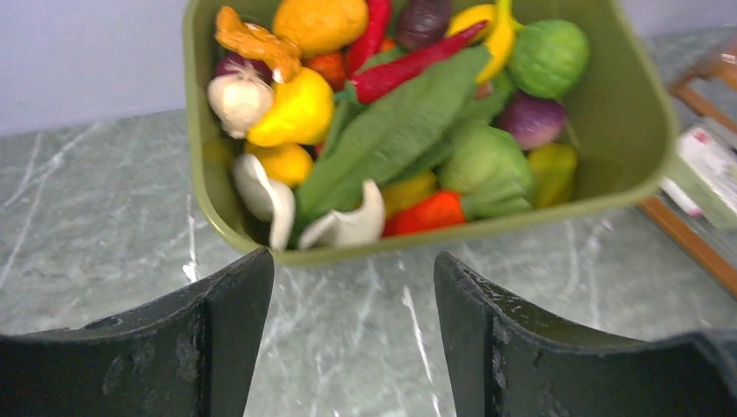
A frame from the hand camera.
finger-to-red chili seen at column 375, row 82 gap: 0.225 m.
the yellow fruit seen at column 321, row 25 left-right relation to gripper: Left.
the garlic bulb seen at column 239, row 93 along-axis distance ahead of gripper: 0.183 m.
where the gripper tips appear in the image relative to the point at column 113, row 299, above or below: Above.
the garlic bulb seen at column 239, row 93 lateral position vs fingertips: Left 0.099 m.
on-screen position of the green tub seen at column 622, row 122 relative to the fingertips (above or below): Above.
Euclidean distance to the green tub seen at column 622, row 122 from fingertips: 0.323 m.
